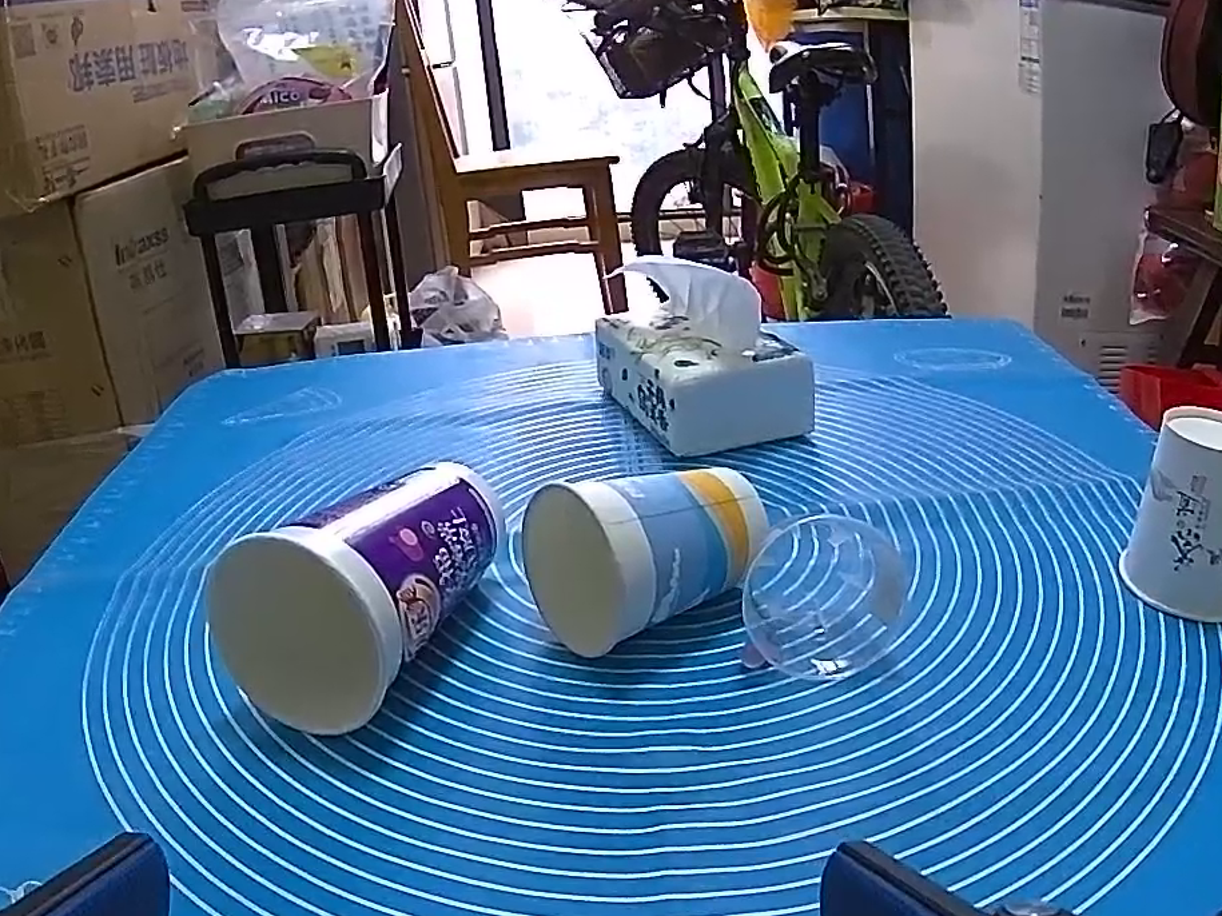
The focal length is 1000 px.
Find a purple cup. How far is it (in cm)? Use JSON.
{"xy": [354, 598], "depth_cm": 34.2}
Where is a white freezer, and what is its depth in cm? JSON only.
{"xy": [1035, 151], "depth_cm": 127.4}
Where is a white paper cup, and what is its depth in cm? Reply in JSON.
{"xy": [1195, 518], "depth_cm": 35.2}
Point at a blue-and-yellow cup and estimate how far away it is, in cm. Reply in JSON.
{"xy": [641, 558], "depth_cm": 36.8}
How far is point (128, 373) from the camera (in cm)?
96.5
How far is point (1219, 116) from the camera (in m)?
0.992
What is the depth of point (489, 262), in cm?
271.2
